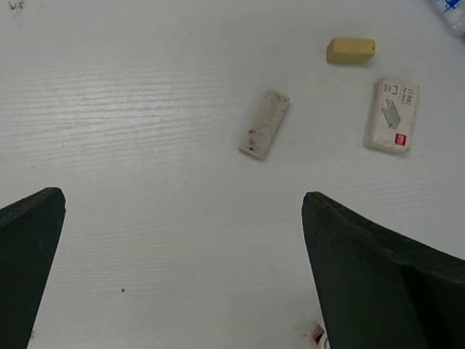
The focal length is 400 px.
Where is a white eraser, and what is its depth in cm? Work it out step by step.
Pixel: (388, 134)
Endpoints: (385, 150), (399, 80)
Size in pixels = √((399 − 385)² + (150 − 80)²) = 71 px
True size ≈ 5.6 cm
Depth = focal length × true size / size in pixels = 400 × 5.6 / 71 = 31.5 cm
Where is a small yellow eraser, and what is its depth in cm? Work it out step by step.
Pixel: (344, 50)
Endpoints: (327, 50), (374, 50)
Size in pixels = 374 − 327 = 47 px
True size ≈ 3.5 cm
Depth = focal length × true size / size in pixels = 400 × 3.5 / 47 = 29.8 cm
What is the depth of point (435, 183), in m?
0.307
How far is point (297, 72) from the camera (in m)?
0.323
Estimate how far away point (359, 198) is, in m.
0.308
